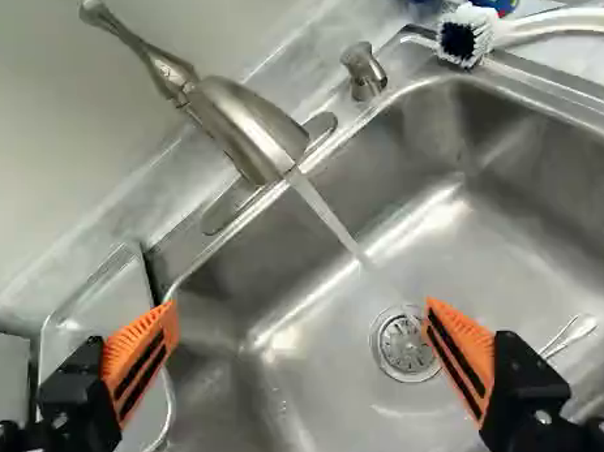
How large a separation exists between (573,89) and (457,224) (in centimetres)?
23.9

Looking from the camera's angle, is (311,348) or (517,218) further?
(311,348)

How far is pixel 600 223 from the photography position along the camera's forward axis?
352mm

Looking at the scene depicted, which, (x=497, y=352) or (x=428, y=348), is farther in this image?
(x=428, y=348)

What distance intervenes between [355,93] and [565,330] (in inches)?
16.46

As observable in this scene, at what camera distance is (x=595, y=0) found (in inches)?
13.37

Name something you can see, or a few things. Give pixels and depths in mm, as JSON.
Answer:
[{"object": "white-handled brush", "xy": [581, 22], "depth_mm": 328}, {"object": "drain", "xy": [403, 343], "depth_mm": 484}, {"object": "spoon-like utensil", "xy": [570, 335], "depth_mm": 385}, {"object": "faucet", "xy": [245, 130], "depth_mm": 204}]

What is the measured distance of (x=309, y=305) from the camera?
56.2 centimetres

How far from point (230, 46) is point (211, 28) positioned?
0.032 m

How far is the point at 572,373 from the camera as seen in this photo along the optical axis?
0.365m

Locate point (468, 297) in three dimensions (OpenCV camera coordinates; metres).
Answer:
(0.249, 0.108, 0.466)

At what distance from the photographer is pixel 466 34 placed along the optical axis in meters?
0.358

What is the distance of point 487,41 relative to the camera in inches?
14.16

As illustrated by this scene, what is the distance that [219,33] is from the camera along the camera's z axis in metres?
0.424

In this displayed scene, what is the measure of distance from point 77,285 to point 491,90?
68.1cm

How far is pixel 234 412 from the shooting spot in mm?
446

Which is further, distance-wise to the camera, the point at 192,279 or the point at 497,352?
the point at 192,279

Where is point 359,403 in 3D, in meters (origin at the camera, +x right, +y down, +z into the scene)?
(0.088, 0.273, 0.472)
